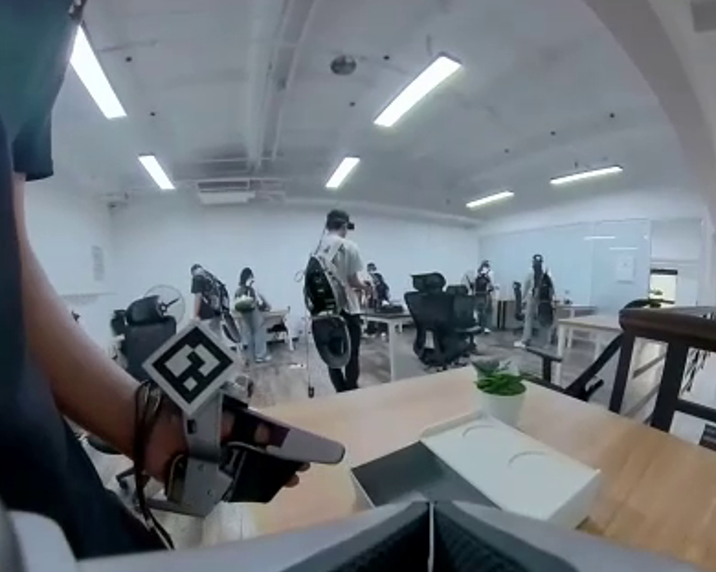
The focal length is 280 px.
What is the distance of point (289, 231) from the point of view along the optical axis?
5.607 meters

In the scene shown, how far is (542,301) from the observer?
394.7 centimetres

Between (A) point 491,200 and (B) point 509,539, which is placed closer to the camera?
(B) point 509,539

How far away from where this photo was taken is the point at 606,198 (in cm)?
388.4

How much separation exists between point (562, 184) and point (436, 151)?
258.4cm

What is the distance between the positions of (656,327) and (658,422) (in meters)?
0.281

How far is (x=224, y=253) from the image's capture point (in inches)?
207.42

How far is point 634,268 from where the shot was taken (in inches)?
132.04

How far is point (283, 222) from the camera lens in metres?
5.597

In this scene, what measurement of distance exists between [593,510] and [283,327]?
17.578 feet

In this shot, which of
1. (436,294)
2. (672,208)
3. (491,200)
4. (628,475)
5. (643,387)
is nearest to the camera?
(628,475)

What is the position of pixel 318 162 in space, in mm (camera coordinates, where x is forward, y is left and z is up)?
(5439, 791, 2345)

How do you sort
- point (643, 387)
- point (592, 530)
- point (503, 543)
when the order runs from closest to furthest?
1. point (503, 543)
2. point (592, 530)
3. point (643, 387)

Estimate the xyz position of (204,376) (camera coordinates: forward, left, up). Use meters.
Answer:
(0.220, 0.131, -0.068)

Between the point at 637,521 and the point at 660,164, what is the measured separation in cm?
578.2

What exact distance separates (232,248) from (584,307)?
256.86 inches

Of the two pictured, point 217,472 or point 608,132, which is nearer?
point 217,472

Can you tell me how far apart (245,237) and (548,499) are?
581.5 cm

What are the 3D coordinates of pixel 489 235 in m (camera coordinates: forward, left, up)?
(6.200, -3.006, 1.314)

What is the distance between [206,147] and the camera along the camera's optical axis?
4.354 m

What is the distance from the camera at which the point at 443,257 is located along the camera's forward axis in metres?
6.242

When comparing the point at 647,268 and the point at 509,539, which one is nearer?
the point at 509,539

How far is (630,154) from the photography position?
10.914 feet
